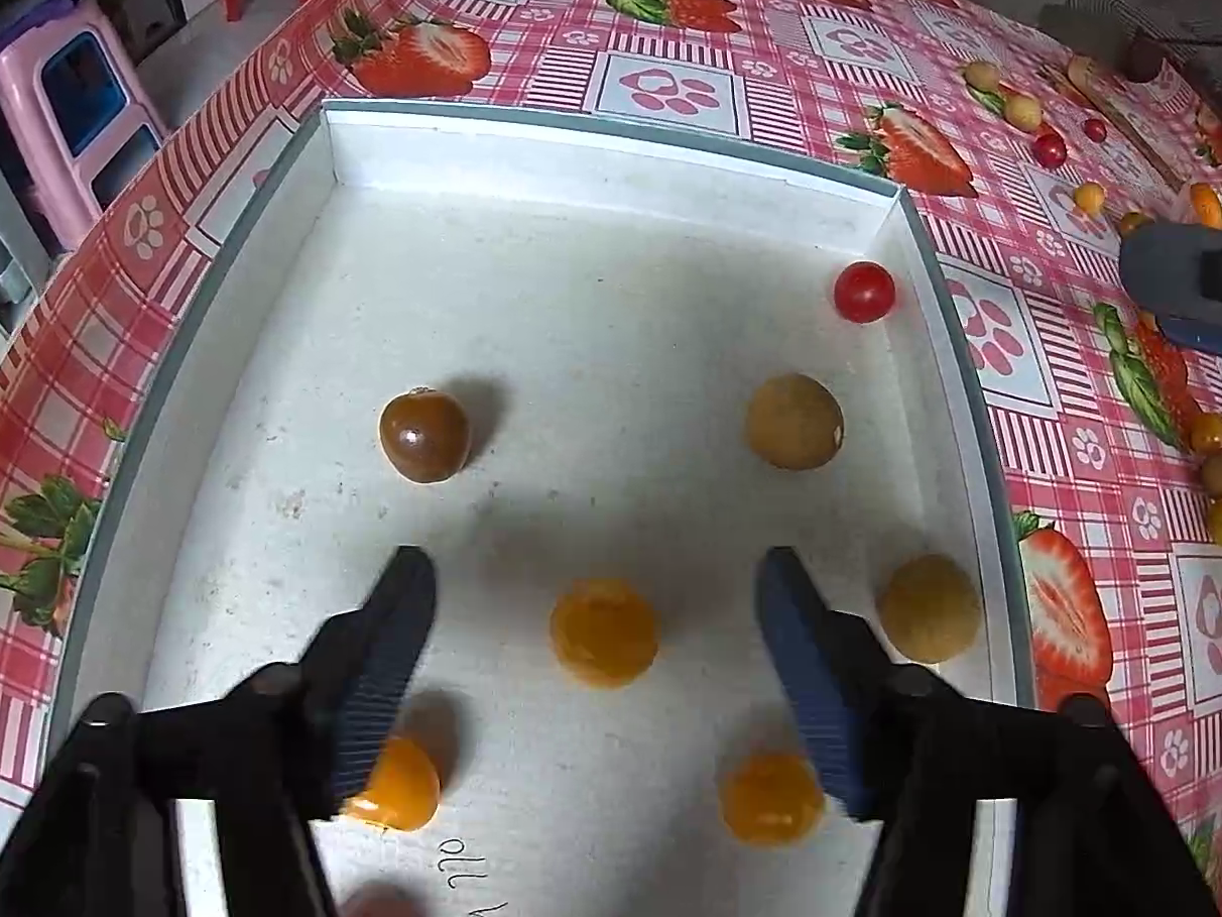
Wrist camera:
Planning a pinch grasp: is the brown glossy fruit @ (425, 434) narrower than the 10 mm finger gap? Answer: No
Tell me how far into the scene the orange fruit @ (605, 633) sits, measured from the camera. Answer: Around 11.8 cm
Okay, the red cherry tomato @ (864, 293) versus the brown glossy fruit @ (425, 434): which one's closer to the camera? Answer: The brown glossy fruit
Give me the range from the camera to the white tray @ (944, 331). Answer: Around 16.2 cm
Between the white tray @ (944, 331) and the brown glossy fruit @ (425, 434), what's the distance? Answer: Around 14.6 cm
